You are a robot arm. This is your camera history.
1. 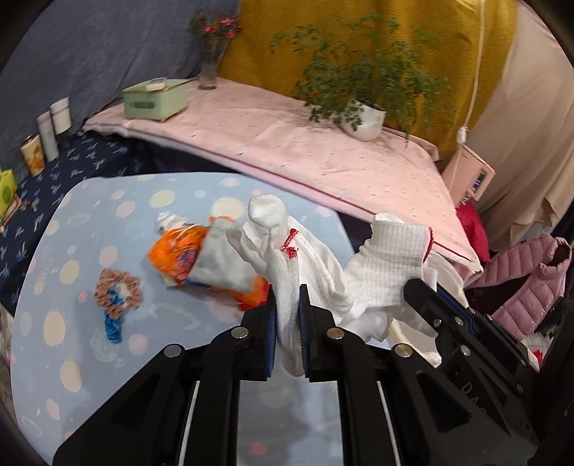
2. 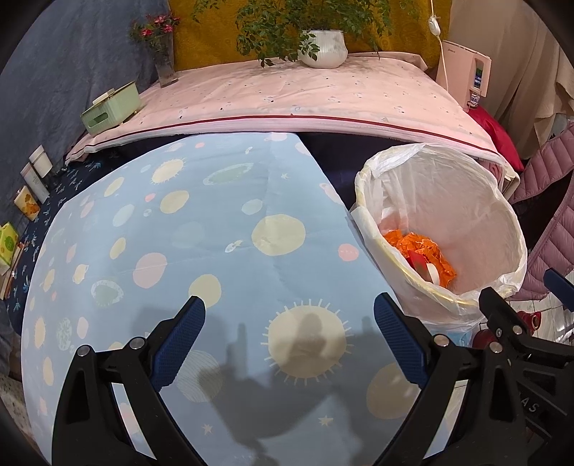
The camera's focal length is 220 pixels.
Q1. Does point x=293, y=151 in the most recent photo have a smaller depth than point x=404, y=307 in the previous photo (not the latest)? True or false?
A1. false

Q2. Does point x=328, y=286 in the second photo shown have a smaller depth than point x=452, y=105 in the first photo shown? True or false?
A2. true

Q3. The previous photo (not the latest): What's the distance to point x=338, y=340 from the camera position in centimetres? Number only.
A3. 7.2

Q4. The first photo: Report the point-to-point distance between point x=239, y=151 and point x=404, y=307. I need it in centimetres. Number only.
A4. 45.3

